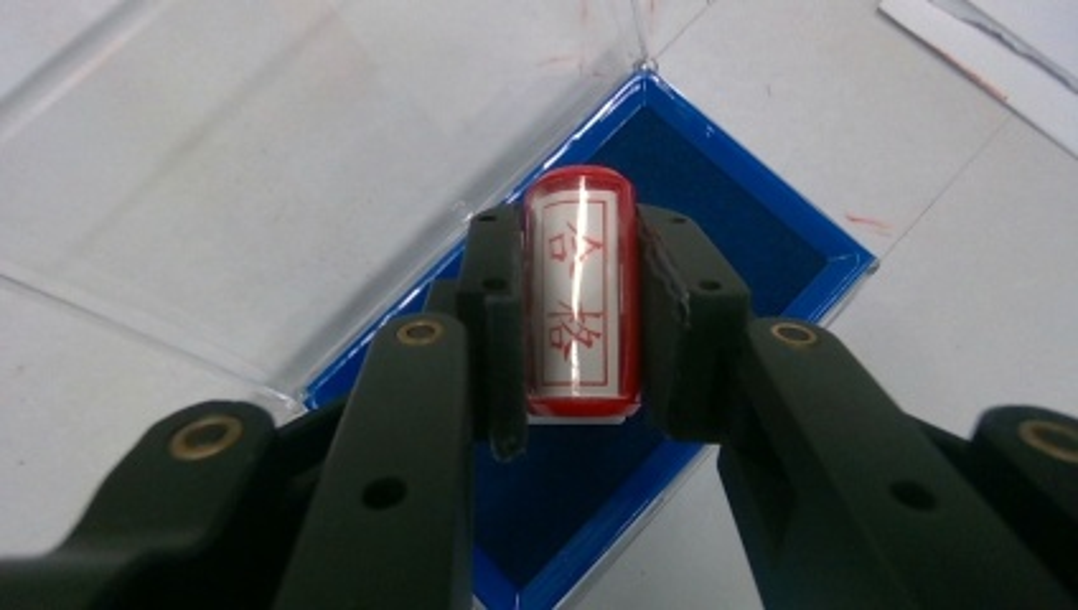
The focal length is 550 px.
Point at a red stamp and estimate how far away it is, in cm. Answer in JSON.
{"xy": [580, 298], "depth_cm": 10.2}
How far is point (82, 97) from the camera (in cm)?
18.1
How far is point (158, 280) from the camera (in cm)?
16.9
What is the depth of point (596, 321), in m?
0.102
